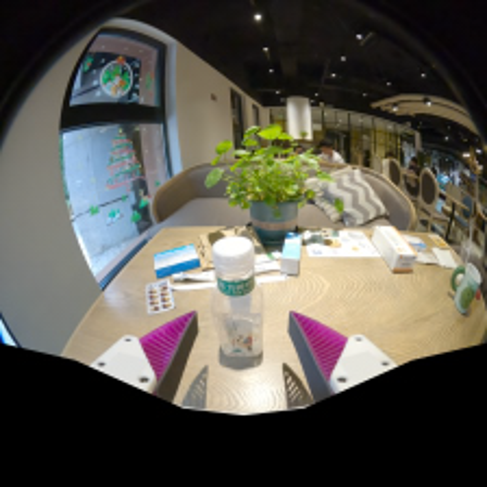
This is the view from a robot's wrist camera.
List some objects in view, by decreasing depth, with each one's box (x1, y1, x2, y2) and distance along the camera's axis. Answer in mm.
1. white pendant lamp: [287, 96, 313, 141]; 3908 mm
2. round back chair: [389, 159, 402, 187]; 1989 mm
3. beige sofa: [152, 163, 415, 233]; 1345 mm
4. chevron patterned pillow: [322, 170, 389, 226]; 1051 mm
5. white paper sheet: [307, 230, 380, 257]; 473 mm
6. potted green plant: [204, 124, 333, 244]; 403 mm
7. blue and white box: [154, 244, 200, 278]; 402 mm
8. blue and white box: [280, 233, 302, 276]; 387 mm
9. pill blister pack: [146, 280, 176, 315]; 336 mm
10. white box: [372, 226, 417, 274]; 320 mm
11. clear plastic bottle: [211, 237, 263, 357]; 184 mm

